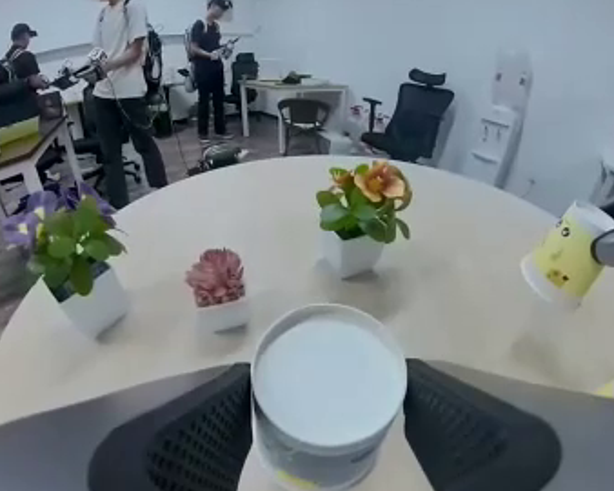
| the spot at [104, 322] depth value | 25.9cm |
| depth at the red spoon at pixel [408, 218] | No red spoon in this image |
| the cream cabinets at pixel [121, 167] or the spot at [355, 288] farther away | Cream cabinets not visible |
